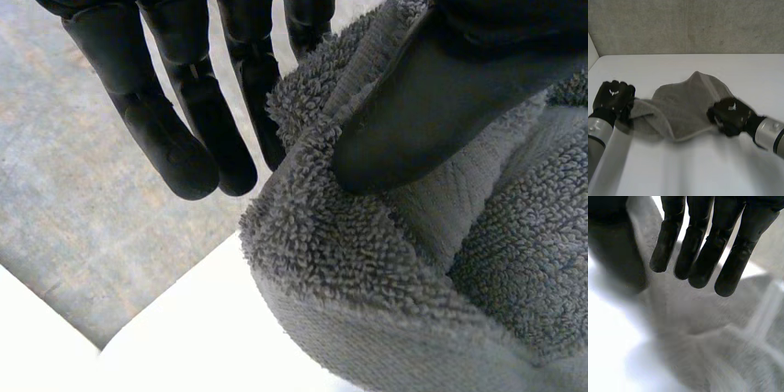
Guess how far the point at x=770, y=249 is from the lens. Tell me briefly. 67.3 cm from the camera.
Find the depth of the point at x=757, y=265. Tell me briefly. 71.7 cm.
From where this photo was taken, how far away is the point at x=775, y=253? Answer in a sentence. Its depth is about 66.1 cm.
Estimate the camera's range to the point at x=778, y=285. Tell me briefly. 63.0 cm or so.
